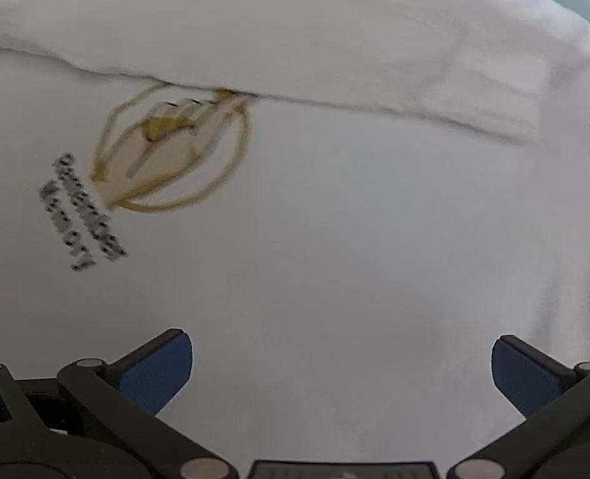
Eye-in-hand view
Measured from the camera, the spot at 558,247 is 7 in away.
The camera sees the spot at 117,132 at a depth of 8 in.
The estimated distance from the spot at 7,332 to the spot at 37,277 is 1 in.
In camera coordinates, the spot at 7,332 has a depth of 7 in.
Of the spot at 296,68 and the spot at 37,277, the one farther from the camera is the spot at 296,68.
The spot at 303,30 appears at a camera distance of 9 in.
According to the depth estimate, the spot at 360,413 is 6 in from the camera.
